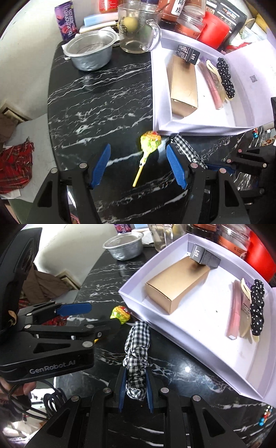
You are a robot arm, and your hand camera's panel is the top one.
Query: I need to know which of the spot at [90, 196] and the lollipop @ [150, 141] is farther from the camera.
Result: lollipop @ [150, 141]
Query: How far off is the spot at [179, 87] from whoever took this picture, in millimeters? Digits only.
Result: 134
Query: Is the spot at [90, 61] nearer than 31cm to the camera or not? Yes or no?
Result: Yes.
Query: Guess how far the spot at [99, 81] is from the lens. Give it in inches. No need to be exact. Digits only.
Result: 7
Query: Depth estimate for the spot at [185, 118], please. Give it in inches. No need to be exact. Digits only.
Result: 6
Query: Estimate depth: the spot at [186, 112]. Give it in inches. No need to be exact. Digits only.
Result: 6
